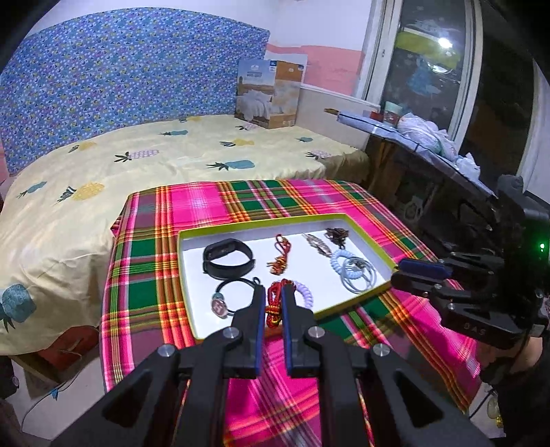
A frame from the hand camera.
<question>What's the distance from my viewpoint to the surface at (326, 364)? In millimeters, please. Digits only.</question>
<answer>58</answer>
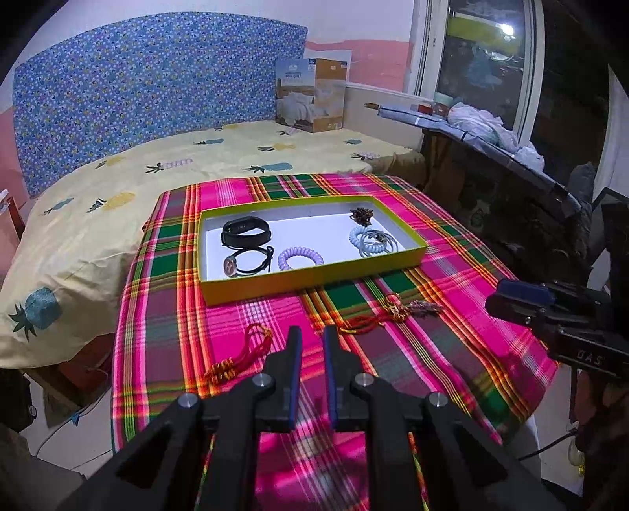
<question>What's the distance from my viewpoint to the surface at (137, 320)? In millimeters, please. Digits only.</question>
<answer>196</answer>
